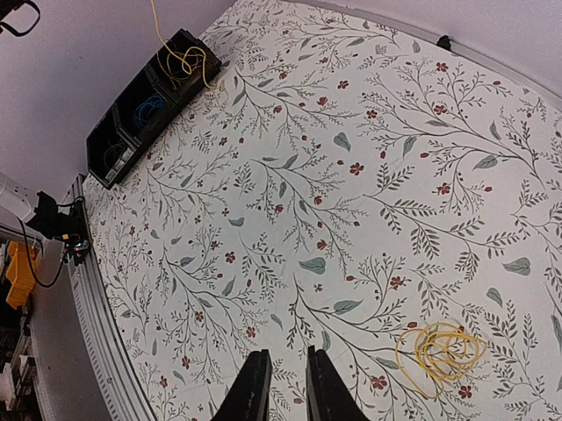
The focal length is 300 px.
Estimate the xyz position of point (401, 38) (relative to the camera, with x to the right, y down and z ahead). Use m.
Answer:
(0.184, -0.262, 0.384)

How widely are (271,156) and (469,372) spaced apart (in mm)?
364

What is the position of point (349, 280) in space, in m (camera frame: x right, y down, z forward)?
(0.073, 0.077, 0.312)

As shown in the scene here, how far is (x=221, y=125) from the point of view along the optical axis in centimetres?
49.8

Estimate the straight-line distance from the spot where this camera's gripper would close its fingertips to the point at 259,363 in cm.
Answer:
1.4

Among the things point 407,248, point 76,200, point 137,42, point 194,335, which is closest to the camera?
point 407,248

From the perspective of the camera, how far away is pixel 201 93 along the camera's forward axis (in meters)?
0.569

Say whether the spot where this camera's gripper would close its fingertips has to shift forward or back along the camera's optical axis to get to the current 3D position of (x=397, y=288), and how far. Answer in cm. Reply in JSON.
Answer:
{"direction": "forward", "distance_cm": 19.2}

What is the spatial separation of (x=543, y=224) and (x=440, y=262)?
0.125m

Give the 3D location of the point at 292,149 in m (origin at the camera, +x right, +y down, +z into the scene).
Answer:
(0.015, -0.081, 0.407)

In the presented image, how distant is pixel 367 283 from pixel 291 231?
11.5 centimetres

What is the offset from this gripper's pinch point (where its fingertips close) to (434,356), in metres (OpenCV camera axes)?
(0.148, 0.093, 0.150)

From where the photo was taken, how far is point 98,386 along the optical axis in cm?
44.4

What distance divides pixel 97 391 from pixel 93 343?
0.334ft

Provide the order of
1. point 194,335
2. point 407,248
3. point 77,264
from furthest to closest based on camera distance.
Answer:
1. point 77,264
2. point 194,335
3. point 407,248

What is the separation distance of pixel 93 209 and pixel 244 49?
1.708 feet

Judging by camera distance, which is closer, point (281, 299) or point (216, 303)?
point (281, 299)

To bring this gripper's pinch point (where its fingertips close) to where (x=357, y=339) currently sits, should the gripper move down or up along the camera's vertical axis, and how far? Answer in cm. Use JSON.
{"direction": "down", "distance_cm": 8.5}

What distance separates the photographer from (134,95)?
0.623m

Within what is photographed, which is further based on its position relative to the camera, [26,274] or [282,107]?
[26,274]

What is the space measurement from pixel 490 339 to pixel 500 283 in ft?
0.184

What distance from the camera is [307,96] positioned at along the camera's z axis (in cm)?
42.8

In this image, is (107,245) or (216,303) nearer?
(216,303)

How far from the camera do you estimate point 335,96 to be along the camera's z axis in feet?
1.323

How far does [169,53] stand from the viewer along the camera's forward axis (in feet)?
1.948

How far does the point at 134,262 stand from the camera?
49.4 centimetres

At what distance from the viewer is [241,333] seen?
0.350 meters
